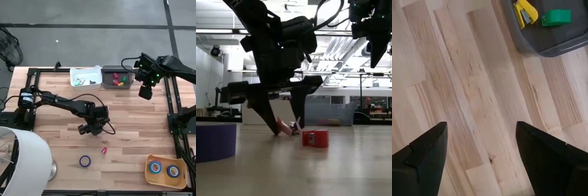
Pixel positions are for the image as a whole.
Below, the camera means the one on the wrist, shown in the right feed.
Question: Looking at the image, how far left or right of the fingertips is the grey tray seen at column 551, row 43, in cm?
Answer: 12 centimeters to the right

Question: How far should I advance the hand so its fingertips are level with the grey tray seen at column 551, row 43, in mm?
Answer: 191 millimeters

